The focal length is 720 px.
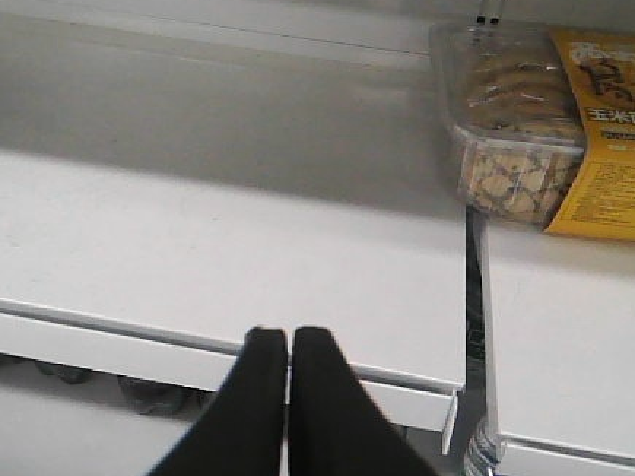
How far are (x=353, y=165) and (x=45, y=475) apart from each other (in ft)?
1.27

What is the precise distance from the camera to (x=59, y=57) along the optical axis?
0.65 meters

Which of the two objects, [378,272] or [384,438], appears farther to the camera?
[378,272]

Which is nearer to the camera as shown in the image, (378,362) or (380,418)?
(380,418)

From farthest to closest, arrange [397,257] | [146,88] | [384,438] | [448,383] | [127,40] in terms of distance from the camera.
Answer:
[127,40]
[146,88]
[397,257]
[448,383]
[384,438]

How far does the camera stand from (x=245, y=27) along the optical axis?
678 mm

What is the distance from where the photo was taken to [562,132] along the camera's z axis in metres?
0.46

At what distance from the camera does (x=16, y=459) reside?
65.5cm

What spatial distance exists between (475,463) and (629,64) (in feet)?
0.97

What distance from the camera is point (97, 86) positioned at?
619 mm

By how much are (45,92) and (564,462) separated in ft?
1.59

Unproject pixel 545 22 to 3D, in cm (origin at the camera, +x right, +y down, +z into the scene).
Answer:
(19.8, -18.8, 63.1)

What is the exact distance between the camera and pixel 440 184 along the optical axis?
54.9 centimetres

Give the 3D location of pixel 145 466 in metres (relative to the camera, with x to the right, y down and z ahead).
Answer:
(-0.153, 0.204, 0.654)

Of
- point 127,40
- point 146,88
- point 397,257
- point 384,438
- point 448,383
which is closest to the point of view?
point 384,438

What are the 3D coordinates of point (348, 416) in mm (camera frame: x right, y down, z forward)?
(4, 22, 89)

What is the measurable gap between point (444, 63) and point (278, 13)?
20.5cm

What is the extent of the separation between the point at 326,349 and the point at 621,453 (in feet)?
1.11

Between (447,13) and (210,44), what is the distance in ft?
0.73

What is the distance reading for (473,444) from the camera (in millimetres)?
433

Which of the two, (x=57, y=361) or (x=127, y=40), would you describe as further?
(x=127, y=40)

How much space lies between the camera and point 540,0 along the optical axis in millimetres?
618

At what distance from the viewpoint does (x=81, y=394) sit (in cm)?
70.2
